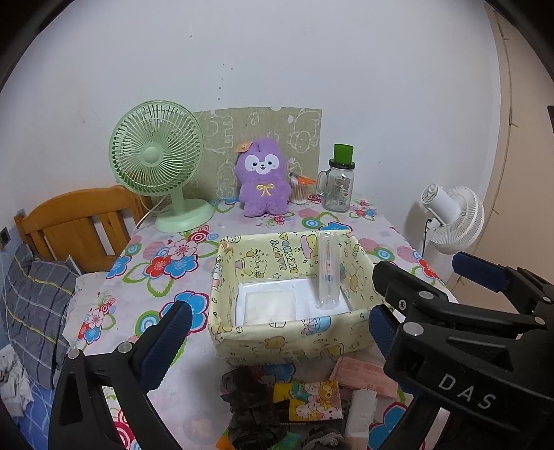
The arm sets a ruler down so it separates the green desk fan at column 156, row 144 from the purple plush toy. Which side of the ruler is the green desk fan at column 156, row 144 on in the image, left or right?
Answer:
Left
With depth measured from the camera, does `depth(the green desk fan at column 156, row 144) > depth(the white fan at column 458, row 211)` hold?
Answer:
No
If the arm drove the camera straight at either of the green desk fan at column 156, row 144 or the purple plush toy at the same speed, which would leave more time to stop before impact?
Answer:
The purple plush toy
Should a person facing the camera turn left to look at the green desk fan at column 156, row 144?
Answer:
No
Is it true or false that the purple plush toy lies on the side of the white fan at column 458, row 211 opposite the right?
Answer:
True
